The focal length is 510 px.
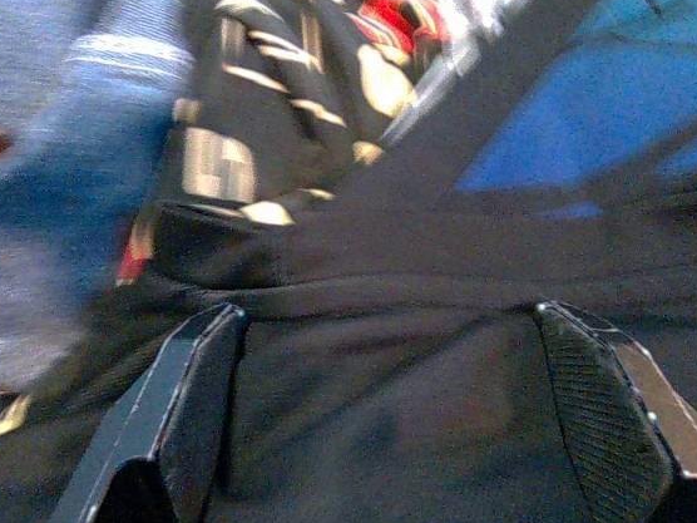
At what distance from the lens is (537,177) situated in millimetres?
125

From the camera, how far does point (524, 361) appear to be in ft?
0.35

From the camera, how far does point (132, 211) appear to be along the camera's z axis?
0.11 meters

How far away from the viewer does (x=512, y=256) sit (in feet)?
0.38

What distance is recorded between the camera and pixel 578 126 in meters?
0.13

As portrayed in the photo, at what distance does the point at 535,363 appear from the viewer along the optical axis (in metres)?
0.11

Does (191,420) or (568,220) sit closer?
(191,420)

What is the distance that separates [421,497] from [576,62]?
4.53 inches

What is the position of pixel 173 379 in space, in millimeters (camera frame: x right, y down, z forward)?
(-27, 18, 78)

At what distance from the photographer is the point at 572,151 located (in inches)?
5.08

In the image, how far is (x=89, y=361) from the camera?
0.340 ft

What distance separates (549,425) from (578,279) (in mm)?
35

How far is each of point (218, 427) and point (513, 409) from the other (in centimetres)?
5.7

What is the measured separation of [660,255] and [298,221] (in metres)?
0.09

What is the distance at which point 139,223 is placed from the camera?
0.11m

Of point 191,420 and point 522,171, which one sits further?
point 522,171

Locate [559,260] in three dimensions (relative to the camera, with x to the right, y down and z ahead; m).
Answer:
(0.048, 0.000, 0.118)

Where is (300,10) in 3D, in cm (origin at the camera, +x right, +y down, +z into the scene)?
(-1.3, -6.9, 14.0)

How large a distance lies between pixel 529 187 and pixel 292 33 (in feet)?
0.24

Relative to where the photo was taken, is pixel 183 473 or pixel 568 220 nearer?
pixel 183 473

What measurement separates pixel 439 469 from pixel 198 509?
1.65 inches
